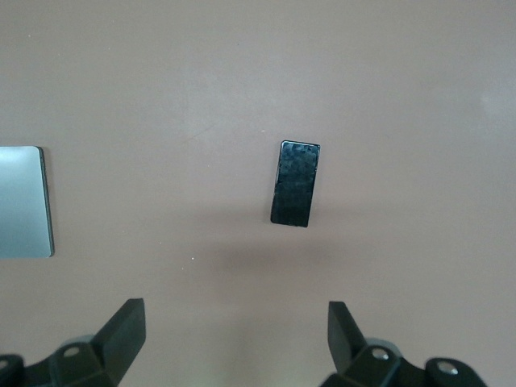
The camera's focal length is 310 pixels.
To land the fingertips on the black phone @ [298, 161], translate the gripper 86 mm right, 72 mm up and 426 mm forward.
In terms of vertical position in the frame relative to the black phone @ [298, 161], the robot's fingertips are further down.
